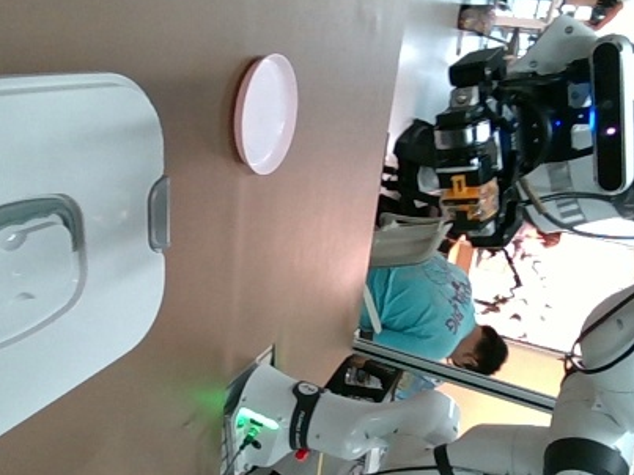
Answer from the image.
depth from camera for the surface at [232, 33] The surface at [232, 33] lies at roughly 0.839 m from the camera.
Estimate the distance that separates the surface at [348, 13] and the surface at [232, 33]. The actual distance between the surface at [348, 13] and the surface at [232, 33] is close to 0.414 m.
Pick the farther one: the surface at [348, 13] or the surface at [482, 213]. Seen from the camera, of the surface at [348, 13] and the surface at [482, 213] the further one is the surface at [348, 13].
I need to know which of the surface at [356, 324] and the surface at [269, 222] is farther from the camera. Depth comparison of the surface at [356, 324] and the surface at [269, 222]: the farther is the surface at [356, 324].
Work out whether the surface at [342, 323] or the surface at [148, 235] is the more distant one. Comparing the surface at [148, 235] and the surface at [342, 323], the more distant object is the surface at [342, 323].
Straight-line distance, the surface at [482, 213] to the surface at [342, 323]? A string stretched from the surface at [482, 213] to the surface at [342, 323] would measure 1.157 m.
